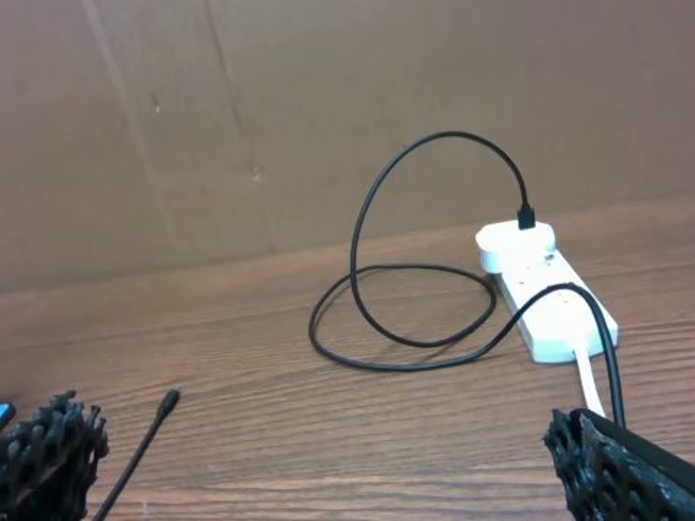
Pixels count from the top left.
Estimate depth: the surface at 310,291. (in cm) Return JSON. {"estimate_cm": 54.1}
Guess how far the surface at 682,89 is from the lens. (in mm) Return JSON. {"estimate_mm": 538}
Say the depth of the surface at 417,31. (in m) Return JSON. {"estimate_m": 0.528}
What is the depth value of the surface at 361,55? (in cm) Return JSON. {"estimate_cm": 54.3}
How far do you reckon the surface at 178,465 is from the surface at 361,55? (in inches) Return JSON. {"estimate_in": 18.1}
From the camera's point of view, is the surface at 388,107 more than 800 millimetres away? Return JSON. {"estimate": false}
